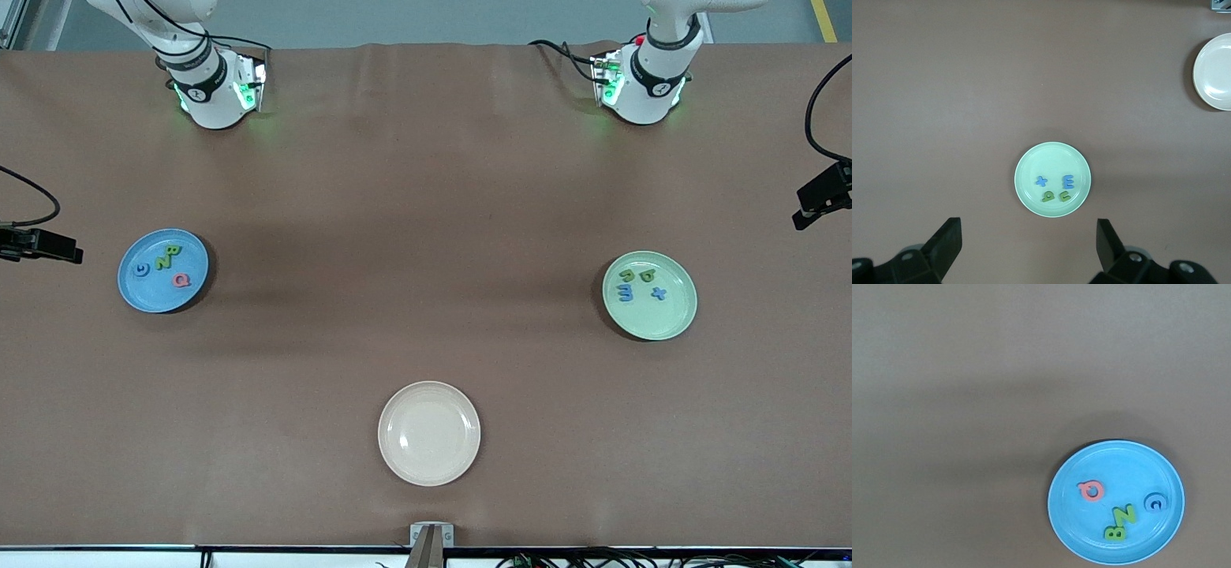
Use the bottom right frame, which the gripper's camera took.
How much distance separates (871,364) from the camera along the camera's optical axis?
53.6cm

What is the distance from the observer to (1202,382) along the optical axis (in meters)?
0.487

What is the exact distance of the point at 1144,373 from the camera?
1.619 ft

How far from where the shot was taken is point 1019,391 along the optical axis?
1.705ft

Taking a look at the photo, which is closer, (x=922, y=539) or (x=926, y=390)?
(x=926, y=390)

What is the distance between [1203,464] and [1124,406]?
0.145 m

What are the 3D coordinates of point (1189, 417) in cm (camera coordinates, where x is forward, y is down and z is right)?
(49.8, -1.3, 20.8)

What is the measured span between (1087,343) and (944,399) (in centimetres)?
21.4

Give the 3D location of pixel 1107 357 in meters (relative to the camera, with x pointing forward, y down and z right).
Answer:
(0.496, -0.092, 0.090)

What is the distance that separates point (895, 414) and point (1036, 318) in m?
0.243

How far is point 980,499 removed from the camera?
0.561 m

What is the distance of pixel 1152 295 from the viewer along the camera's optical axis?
47.2 cm

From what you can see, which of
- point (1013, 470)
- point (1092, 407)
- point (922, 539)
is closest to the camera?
point (1092, 407)

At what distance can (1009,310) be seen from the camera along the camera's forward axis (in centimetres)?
49.8

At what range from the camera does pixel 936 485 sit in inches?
22.21

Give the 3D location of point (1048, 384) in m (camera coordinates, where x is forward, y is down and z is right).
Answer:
(0.513, -0.056, 0.011)

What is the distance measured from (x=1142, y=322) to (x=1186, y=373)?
0.091 meters

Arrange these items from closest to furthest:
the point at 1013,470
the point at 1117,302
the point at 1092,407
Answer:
the point at 1117,302
the point at 1092,407
the point at 1013,470

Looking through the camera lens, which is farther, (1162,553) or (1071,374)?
(1162,553)

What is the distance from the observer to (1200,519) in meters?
0.527

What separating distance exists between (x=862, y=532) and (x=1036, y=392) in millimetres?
365

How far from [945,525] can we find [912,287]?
1.125ft
